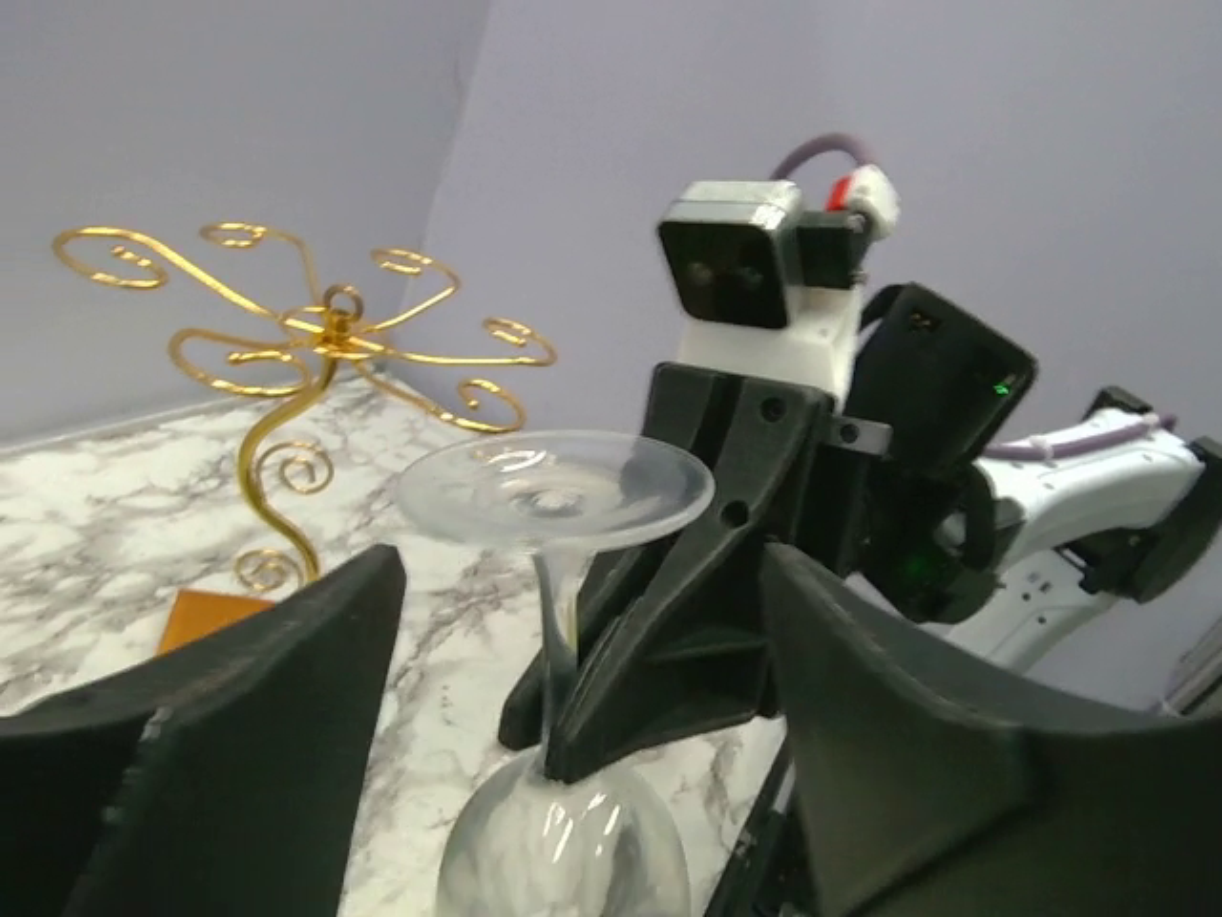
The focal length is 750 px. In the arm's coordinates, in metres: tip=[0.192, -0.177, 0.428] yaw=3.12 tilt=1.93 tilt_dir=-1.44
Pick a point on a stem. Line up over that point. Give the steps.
Stem: pixel (562, 568)
Going straight down, the gripper lands at: (583, 562)
Error right in the picture ≈ -0.001 m
Error up in the picture ≈ 0.011 m
Picture right, in the arm's axes = (cos(yaw), sin(yaw)) = (cos(3.12), sin(3.12)) = (-1.000, 0.022)
Picture up, in the arm's axes = (-sin(yaw), cos(yaw)) = (-0.022, -1.000)
Move = error right × picture right + error up × picture up = -0.001 × (-1.000, 0.022) + 0.011 × (-0.022, -1.000) = (0.001, -0.011) m
Goal = tip + move = (0.192, -0.177) + (0.001, -0.011) = (0.193, -0.188) m
Distance to move = √(0.001² + (-0.011)²) = 0.011 m
Lined up already (within 0.02 m)? 0.011 < 0.02, so yes
